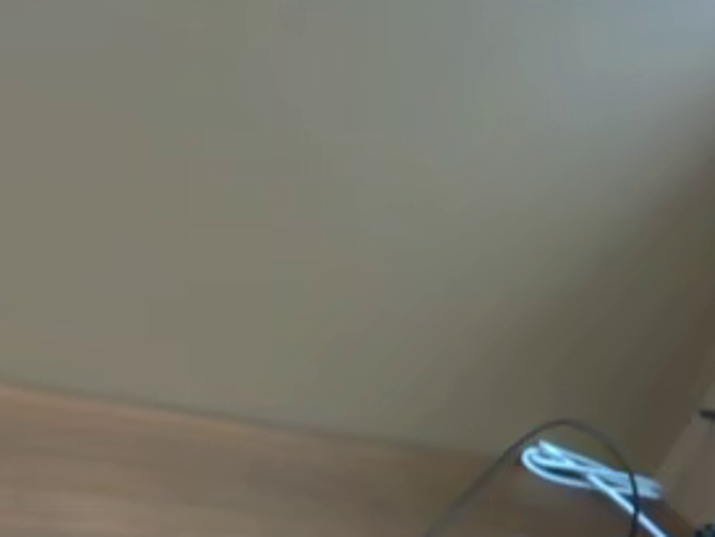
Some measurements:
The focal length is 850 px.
How far is the spot at pixel (234, 509) from the spot at pixel (433, 357)?
(A) 42.7 cm
(B) 29.5 cm
(B) 29.5 cm
The spot at pixel (506, 396) is less than 63 cm from camera, true?
(A) No
(B) Yes
(A) No
What distance is the spot at pixel (24, 48) from the camera at?
(A) 253.3 cm
(B) 57.1 cm
(C) 120.3 cm
(B) 57.1 cm
how much further is the spot at pixel (653, 386) than the spot at pixel (210, 420) from the cam
(A) 14.9 cm
(B) 28.5 cm
(B) 28.5 cm
Let me know the depth of the spot at pixel (433, 357).
(A) 87.6 cm
(B) 144.1 cm
(A) 87.6 cm
